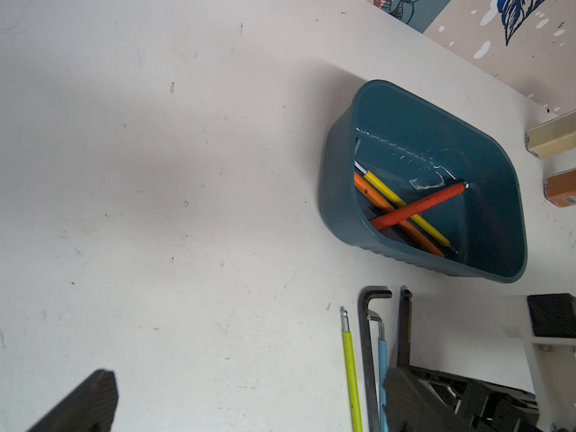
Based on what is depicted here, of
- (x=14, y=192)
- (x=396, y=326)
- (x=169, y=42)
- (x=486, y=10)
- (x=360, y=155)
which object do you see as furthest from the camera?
(x=486, y=10)

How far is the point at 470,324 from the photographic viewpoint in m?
0.39

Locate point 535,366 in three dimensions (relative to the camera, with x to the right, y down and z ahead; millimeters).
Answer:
(170, 98, 227)

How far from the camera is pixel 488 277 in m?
0.32

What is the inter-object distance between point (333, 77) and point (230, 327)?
30.5 cm

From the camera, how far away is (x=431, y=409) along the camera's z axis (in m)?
0.08

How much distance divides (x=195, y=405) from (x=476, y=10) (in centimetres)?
61.1

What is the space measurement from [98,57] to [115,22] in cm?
4.1

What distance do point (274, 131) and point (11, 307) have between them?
0.873 ft

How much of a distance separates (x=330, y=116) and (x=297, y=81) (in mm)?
55

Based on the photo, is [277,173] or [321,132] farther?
[321,132]

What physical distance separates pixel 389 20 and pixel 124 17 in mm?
384

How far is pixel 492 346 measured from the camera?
402 millimetres

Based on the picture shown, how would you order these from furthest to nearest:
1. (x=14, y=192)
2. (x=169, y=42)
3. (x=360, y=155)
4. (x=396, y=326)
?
(x=360, y=155), (x=396, y=326), (x=169, y=42), (x=14, y=192)

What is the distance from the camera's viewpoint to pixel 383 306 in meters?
0.33

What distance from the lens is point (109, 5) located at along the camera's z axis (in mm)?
258

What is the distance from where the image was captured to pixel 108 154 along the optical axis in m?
0.23

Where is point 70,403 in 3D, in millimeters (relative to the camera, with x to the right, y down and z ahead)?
(-57, 46, 69)

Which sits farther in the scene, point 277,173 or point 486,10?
point 486,10

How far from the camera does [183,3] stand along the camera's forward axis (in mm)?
297

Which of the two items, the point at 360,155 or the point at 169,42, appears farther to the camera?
the point at 360,155

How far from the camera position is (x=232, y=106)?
0.976 feet

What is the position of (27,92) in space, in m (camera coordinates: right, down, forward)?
(-0.210, -0.093, 0.209)
